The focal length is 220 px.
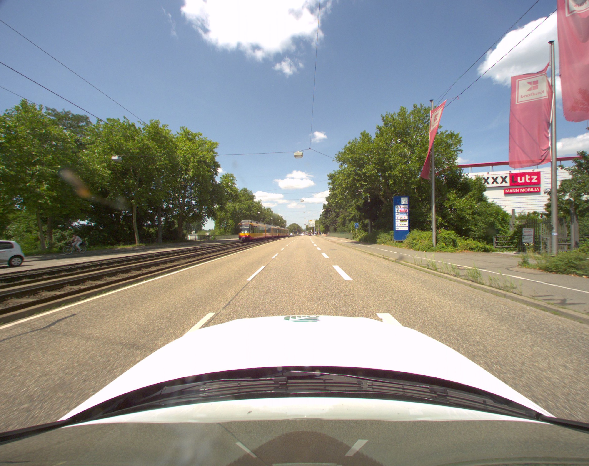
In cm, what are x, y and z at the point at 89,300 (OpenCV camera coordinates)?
(-462, 151, 487)

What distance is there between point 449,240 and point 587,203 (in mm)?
5779

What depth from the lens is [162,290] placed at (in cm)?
574

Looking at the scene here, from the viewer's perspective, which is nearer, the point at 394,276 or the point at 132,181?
the point at 394,276

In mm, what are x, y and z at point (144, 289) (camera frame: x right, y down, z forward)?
(-4153, 1533, 5947)

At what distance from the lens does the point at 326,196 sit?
7890 cm

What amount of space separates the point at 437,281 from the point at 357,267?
10.1 feet

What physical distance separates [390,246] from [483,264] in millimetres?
11507

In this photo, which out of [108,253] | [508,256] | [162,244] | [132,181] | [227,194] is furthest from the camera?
[227,194]

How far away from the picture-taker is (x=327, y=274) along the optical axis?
7.69 metres

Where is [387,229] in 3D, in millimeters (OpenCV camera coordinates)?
(10427, -257, 25922)

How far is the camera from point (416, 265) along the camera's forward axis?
910 centimetres

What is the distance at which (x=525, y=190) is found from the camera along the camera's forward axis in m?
75.7

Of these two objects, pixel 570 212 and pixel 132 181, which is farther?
pixel 132 181

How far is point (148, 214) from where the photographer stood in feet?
116

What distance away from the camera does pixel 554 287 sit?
5.23 meters

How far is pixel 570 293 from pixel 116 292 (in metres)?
10.6

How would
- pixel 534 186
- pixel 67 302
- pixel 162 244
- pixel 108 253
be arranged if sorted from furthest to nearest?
pixel 534 186 → pixel 162 244 → pixel 108 253 → pixel 67 302

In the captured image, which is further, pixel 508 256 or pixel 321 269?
pixel 508 256

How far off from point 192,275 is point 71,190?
2025 centimetres

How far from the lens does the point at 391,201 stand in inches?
1023

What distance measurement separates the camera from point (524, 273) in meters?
6.75

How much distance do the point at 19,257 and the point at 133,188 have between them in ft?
58.7
